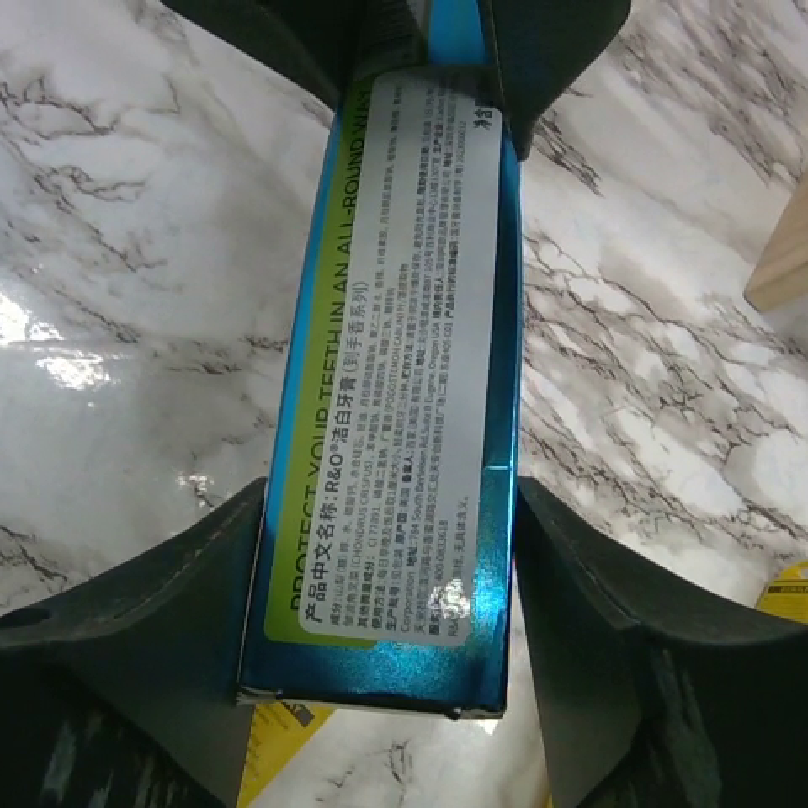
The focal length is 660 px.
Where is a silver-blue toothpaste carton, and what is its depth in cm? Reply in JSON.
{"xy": [381, 598], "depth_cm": 11.2}
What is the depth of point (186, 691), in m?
0.088
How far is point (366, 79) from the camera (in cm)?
14.5
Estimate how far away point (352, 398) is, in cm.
12.4
